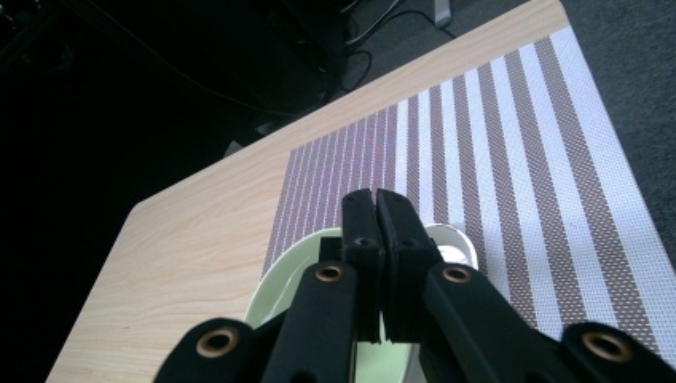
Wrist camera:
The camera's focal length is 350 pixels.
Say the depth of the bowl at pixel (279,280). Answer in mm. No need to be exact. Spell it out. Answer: Two hundred thirty-four millimetres
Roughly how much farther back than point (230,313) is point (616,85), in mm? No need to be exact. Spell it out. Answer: Five hundred fifty millimetres
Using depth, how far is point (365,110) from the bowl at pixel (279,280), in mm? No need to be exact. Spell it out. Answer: Two hundred nineteen millimetres
